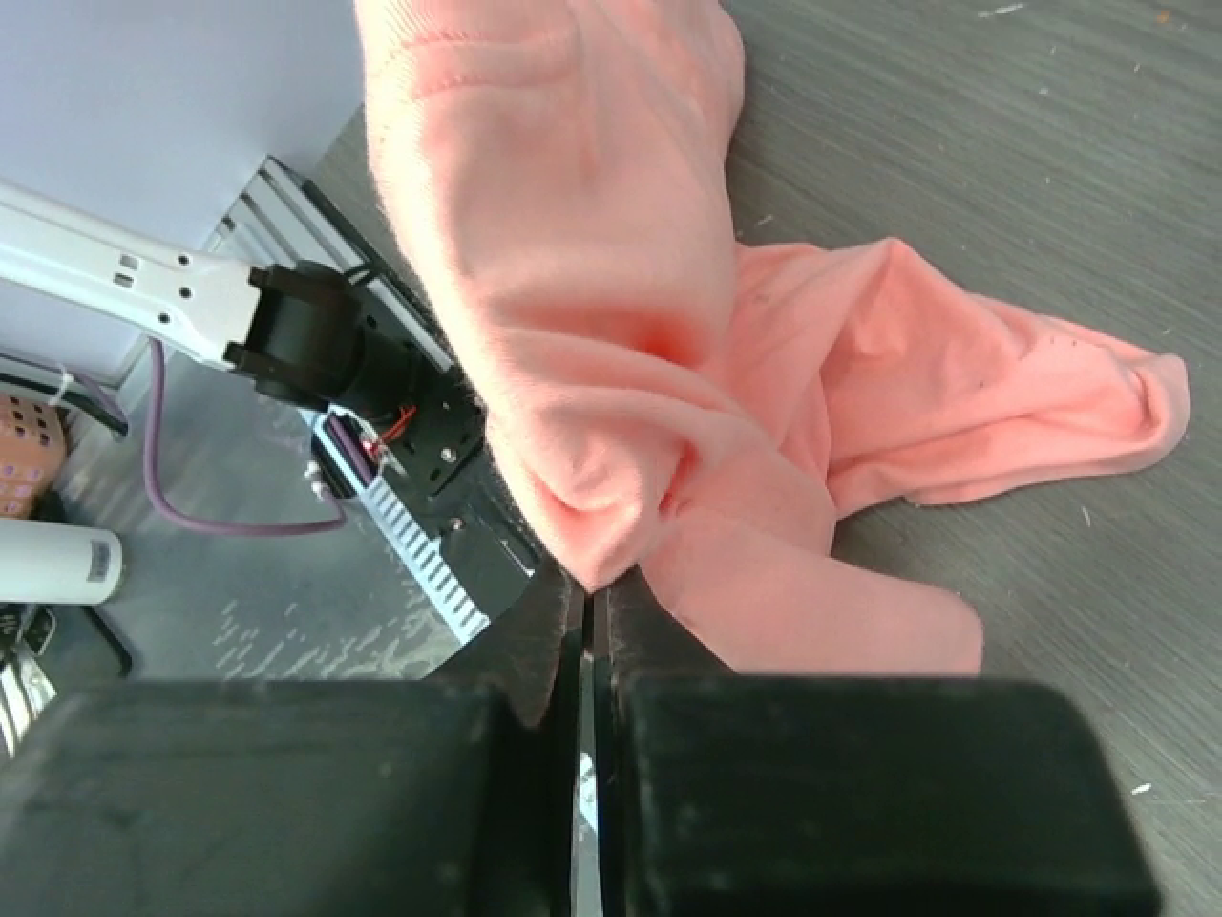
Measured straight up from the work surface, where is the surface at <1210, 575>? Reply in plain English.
It's 0.0cm up.
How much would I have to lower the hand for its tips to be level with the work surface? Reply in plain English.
I'd estimate 29.5cm.
